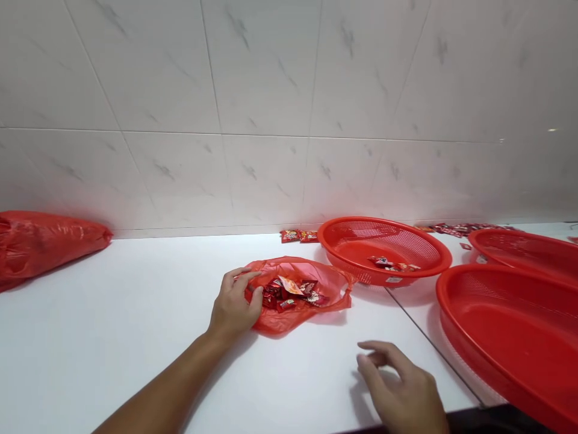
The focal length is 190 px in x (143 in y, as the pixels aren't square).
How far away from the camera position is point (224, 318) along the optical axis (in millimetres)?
311

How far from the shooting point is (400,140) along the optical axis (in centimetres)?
61.2

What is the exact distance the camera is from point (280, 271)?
0.53m

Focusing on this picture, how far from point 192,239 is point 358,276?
2.021 feet

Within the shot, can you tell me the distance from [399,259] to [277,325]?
45.5 centimetres

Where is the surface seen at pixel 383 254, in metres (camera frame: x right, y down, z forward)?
(0.319, 0.168, 0.641)

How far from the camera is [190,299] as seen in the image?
0.54m

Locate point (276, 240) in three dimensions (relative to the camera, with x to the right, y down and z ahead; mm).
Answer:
(-46, 119, 725)

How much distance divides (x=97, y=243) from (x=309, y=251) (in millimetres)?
704

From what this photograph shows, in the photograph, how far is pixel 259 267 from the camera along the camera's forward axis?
0.43m

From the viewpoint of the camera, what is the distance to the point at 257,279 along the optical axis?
505 mm

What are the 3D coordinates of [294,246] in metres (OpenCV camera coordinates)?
(0.020, 0.142, 0.692)

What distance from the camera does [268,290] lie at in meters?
0.44

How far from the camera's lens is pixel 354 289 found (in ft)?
1.63

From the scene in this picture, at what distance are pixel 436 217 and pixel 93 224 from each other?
4.370ft

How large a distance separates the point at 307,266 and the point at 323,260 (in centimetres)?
9.8

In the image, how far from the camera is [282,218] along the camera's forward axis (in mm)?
735

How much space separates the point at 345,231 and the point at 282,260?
0.40 meters
